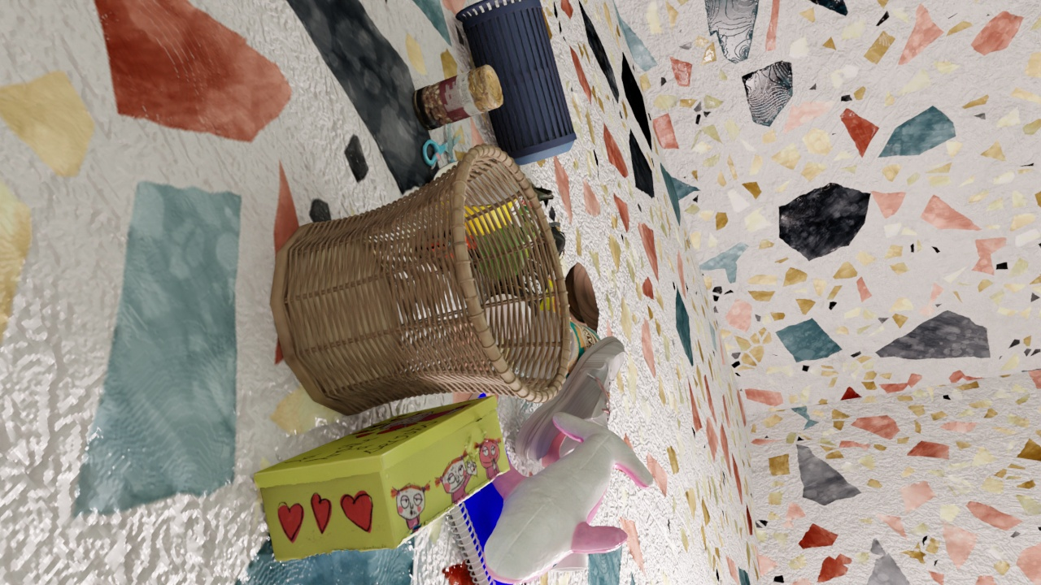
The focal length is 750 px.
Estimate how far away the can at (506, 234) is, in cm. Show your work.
Endpoints: (509, 201), (509, 279)
True size: about 11.2 cm
Apparent size = 279 - 201 = 78 px
Depth = focal length * true size / apparent size = 750 * 11.2 / 78 = 107.7 cm
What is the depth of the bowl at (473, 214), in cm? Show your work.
Endpoints: (435, 177), (513, 220)
True size: about 11.5 cm
Apparent size = sqrt((513 - 435)^2 + (220 - 177)^2) = 89 px
Depth = focal length * true size / apparent size = 750 * 11.5 / 89 = 96.9 cm
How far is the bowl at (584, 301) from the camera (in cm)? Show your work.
Endpoints: (579, 263), (593, 331)
True size: about 11.5 cm
Apparent size = sqrt((593 - 579)^2 + (331 - 263)^2) = 69 px
Depth = focal length * true size / apparent size = 750 * 11.5 / 69 = 125.0 cm
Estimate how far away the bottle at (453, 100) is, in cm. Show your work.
Endpoints: (415, 112), (500, 84)
True size: about 11.7 cm
Apparent size = sqrt((500 - 415)^2 + (112 - 84)^2) = 89 px
Depth = focal length * true size / apparent size = 750 * 11.7 / 89 = 98.6 cm
